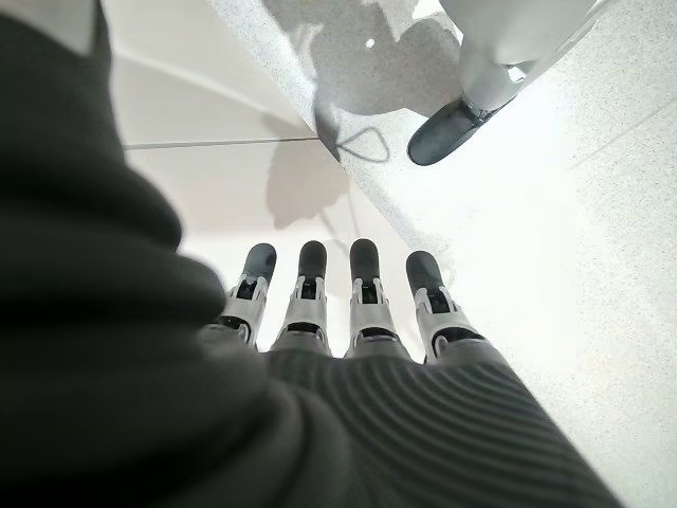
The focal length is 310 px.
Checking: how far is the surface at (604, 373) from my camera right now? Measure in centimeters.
I'd estimate 57.7 cm.
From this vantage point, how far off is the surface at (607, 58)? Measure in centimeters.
It's 42.5 cm away.
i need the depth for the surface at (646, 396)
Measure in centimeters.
That's 57.0 cm.
